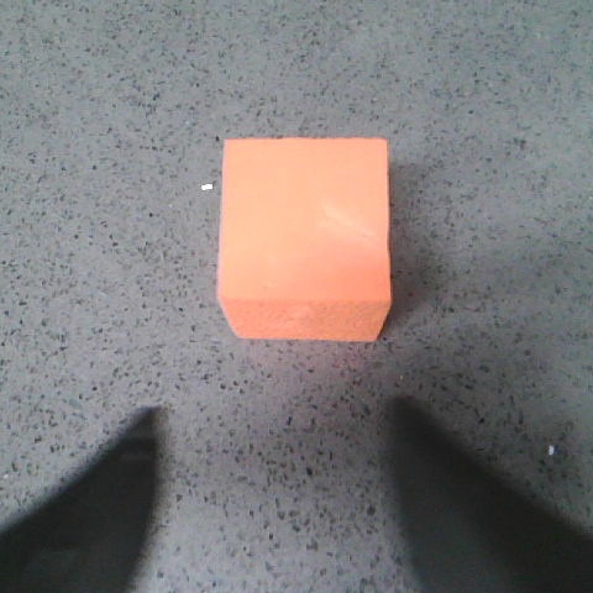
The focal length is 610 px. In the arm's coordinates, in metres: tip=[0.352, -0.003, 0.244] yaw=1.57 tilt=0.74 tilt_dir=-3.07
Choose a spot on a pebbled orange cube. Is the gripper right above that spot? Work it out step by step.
Pebbled orange cube: pixel (305, 200)
Spot straight below the gripper: (308, 488)
Gap right in the image ≈ 0.004 m
Gap up in the image ≈ 0.093 m
Image right, in the arm's axes = (cos(yaw), sin(yaw)) = (cos(1.57), sin(1.57)) = (0.001, 1.000)
Image up, in the arm's axes = (-sin(yaw), cos(yaw)) = (-1.000, 0.001)
Move = gap right × image right + gap up × image up = 0.004 × (0.001, 1.000) + 0.093 × (-1.000, 0.001) = (-0.093, 0.004) m
Target = tip + move = (0.352, -0.003) + (-0.093, 0.004) = (0.259, 0.001) m
Distance to move = √((-0.093)² + 0.004²) = 0.093 m
Lined up (within 0.02 m)? 0.093 ≥ 0.02, so no
